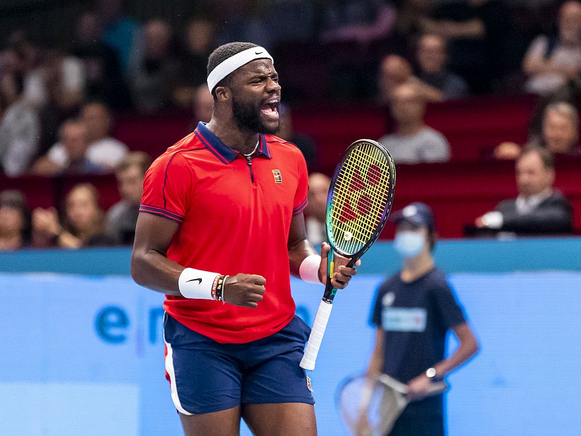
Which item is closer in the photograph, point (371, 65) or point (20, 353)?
point (20, 353)

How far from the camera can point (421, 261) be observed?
350 inches

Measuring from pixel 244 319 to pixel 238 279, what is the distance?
484 millimetres

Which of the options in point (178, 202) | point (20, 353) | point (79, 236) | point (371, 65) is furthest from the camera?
point (371, 65)

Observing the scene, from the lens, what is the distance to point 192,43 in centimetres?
1707

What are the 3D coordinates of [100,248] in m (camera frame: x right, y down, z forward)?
(-1.07, 0.17, 10.23)

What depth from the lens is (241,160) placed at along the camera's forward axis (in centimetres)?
606

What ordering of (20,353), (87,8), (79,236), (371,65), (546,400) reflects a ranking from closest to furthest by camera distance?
1. (546,400)
2. (20,353)
3. (79,236)
4. (371,65)
5. (87,8)

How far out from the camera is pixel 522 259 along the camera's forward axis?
8.66 meters

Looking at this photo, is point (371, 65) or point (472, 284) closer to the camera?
point (472, 284)

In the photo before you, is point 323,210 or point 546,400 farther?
point 323,210

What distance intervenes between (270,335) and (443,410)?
2628 mm

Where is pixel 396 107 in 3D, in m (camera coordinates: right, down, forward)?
(0.75, -0.78, 12.84)

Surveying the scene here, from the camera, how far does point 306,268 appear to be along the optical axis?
630 centimetres

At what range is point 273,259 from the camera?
6054 millimetres

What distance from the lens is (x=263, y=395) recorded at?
232 inches

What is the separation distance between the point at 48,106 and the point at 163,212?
11686 millimetres

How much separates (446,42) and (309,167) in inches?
134

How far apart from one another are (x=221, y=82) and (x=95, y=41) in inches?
513

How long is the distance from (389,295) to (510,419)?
90cm

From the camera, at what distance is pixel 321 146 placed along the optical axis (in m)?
14.8

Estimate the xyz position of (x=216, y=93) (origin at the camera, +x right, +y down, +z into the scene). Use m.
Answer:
(-0.25, -0.42, 6.11)

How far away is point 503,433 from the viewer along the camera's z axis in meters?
8.38
